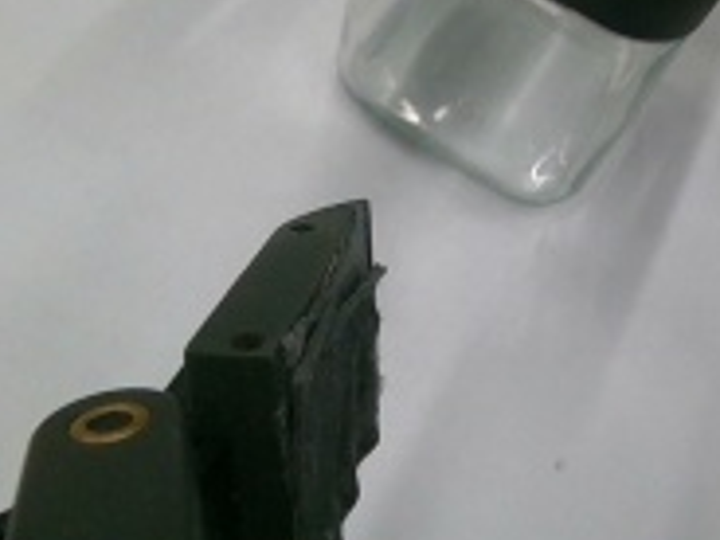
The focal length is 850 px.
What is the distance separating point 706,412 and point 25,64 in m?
0.179

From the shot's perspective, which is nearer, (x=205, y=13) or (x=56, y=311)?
(x=56, y=311)

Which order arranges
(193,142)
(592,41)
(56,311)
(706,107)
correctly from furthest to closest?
(706,107) > (193,142) > (56,311) > (592,41)

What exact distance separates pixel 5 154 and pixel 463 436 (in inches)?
4.60

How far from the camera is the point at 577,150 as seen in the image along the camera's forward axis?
0.194 metres

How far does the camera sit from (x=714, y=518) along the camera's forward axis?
181 mm

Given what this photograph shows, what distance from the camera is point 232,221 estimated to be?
200 millimetres

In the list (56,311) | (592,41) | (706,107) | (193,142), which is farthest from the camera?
(706,107)

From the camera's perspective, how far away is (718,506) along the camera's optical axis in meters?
0.183

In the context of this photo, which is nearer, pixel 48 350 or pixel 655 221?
pixel 48 350

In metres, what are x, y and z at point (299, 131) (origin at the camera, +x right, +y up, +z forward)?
(-0.014, 0.034, 0.214)

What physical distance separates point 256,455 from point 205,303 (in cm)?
11.7

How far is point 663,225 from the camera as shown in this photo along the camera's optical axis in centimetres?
21.6

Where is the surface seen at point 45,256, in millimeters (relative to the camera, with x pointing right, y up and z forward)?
(-64, 3, 191)

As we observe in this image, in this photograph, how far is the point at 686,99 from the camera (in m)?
0.238

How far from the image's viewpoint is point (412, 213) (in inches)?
8.16

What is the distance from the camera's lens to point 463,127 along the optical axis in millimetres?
200

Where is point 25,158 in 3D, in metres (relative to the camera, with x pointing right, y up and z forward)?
(-0.072, 0.025, 0.201)

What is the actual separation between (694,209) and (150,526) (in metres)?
0.192

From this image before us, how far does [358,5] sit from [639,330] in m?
0.102

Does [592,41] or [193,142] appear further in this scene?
[193,142]

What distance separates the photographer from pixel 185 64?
218 millimetres
